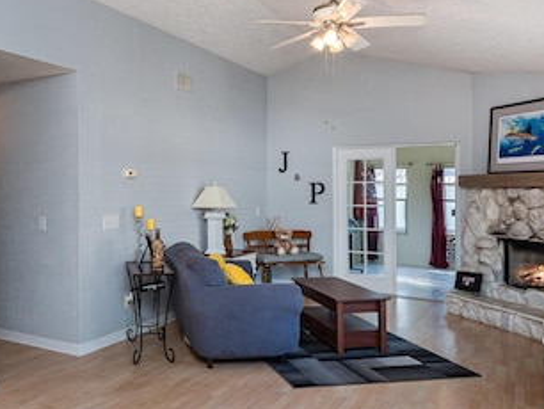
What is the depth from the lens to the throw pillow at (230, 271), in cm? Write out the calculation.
Edge pixels: (210, 253), (248, 285)
Actual size across the line of sight ≈ 41.9 cm
Size in pixels = √((248 - 210)² + (285 - 253)²) = 50 px
Focal length ≈ 560 px
Depth = focal length · actual size / size in pixels = 560 · 41.9 / 50 = 469.3 cm
